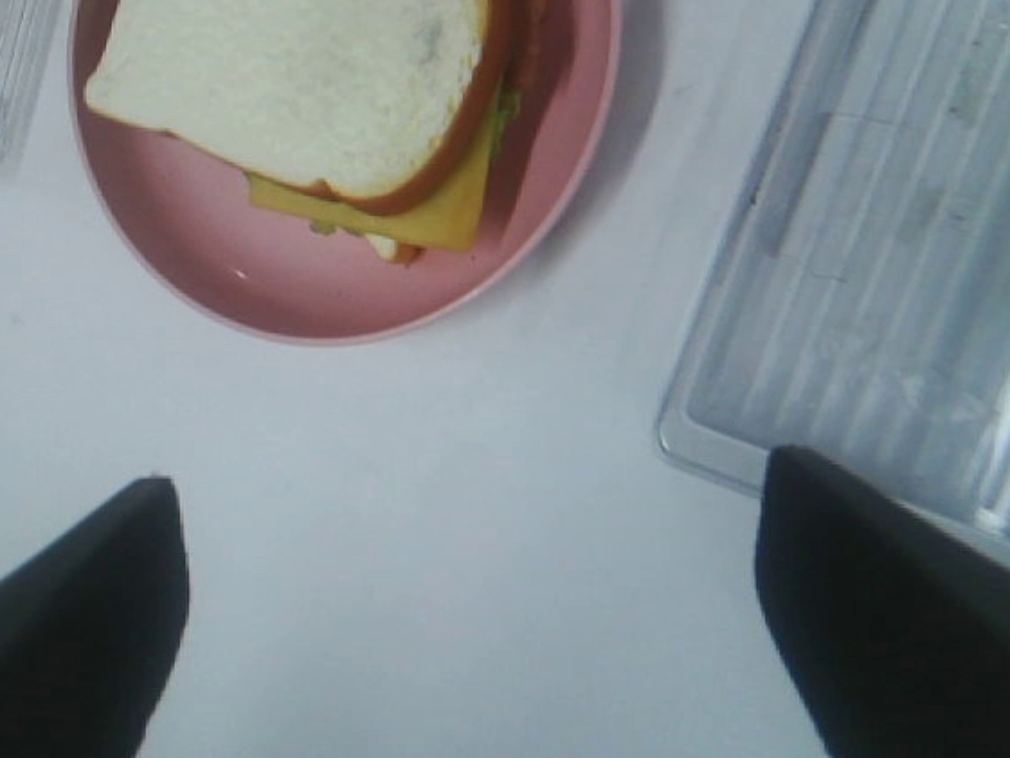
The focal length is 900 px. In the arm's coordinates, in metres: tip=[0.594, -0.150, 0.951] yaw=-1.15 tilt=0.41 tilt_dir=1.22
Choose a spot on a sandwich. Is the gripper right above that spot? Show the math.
Sandwich: at (335, 42)
Where the gripper would land: (615, 335)
Error right in the picture ≈ -0.085 m
Error up in the picture ≈ 0.096 m
Picture right, in the arm's axes = (cos(yaw), sin(yaw)) = (cos(-1.15), sin(-1.15)) = (0.408, -0.913)
Picture up, in the arm's axes = (-sin(yaw), cos(yaw)) = (0.913, 0.408)
Move = error right * picture right + error up * picture up = -0.085 * (0.408, -0.913) + 0.096 * (0.913, 0.408) = (0.053, 0.117) m
New position = tip + move = (0.594, -0.150) + (0.053, 0.117) = (0.647, -0.033) m
Distance to move = sqrt(0.053^2 + 0.117^2) = 0.128 m
Lined up (within 0.02 m)? 0.128 >= 0.02, so no
